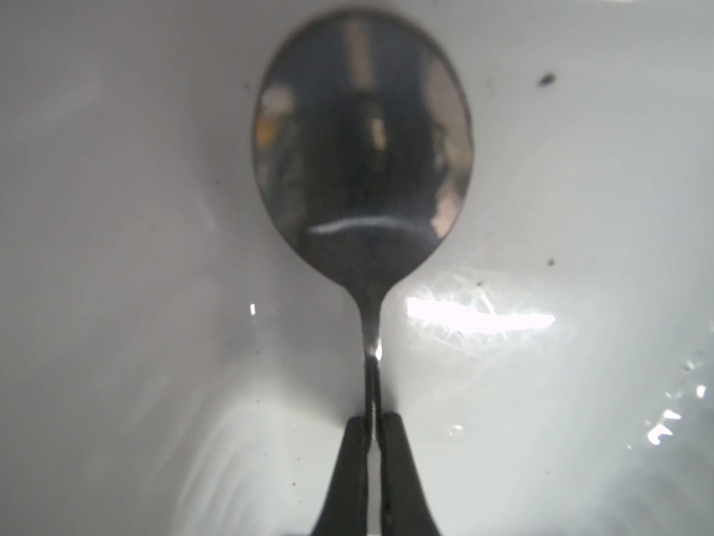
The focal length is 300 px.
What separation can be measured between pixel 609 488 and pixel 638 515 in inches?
0.76

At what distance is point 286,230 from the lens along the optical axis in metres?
0.063

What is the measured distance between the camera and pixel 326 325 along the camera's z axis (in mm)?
81

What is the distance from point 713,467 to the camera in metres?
0.095

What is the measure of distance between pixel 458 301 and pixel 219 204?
59mm

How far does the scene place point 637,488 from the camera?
115 millimetres

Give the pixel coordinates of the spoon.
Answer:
(363, 139)

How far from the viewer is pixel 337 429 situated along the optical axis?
0.103 metres

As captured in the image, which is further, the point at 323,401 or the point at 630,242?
the point at 323,401

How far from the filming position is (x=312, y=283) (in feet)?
0.242

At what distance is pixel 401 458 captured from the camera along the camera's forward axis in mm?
75

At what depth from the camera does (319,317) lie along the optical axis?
0.080 meters

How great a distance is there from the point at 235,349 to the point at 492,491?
11.4cm

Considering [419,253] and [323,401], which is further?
[323,401]

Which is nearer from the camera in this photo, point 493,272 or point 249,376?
point 493,272

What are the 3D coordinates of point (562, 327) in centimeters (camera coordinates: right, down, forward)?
(5.4, 1.4, 7.7)

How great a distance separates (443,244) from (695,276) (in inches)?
2.35

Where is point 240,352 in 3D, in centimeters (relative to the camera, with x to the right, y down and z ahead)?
(-3.3, 2.3, 8.8)
